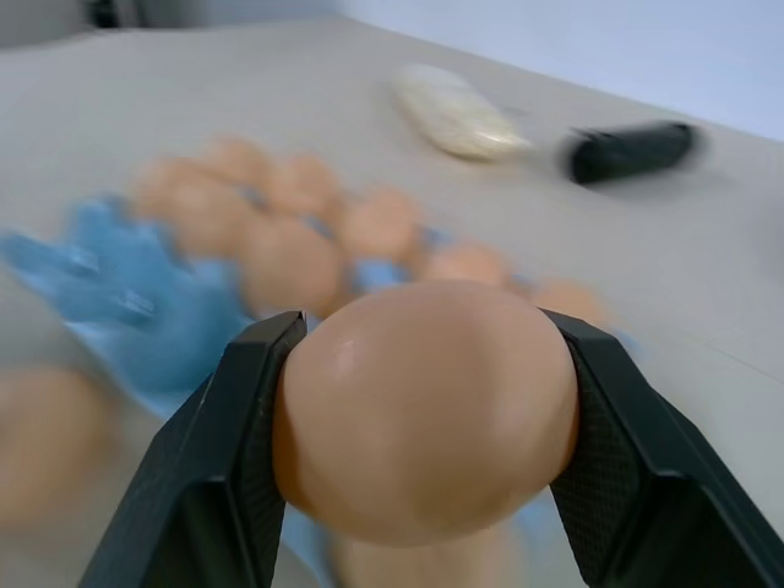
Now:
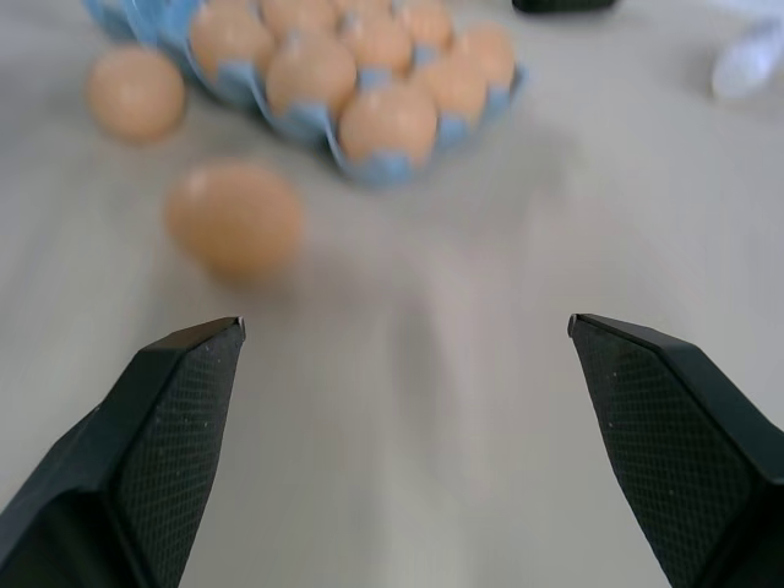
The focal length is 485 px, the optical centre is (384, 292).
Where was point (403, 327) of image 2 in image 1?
out of view
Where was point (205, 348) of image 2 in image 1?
on the gripper
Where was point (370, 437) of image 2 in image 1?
out of view
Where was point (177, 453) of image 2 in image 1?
on the gripper
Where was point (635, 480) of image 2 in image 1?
on the gripper
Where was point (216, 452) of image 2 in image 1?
on the gripper
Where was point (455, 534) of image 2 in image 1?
out of view
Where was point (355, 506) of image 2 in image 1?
out of view
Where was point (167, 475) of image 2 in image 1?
on the gripper
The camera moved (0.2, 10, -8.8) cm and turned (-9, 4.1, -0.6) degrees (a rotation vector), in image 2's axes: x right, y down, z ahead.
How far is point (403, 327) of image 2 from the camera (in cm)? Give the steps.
Same point in image 1: out of view, so can't triangulate
Depth by eye ≈ 19.2 cm
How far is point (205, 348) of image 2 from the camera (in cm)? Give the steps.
Same point in image 1: it moves with the camera, so can't triangulate
Depth by eye ≈ 8.2 cm
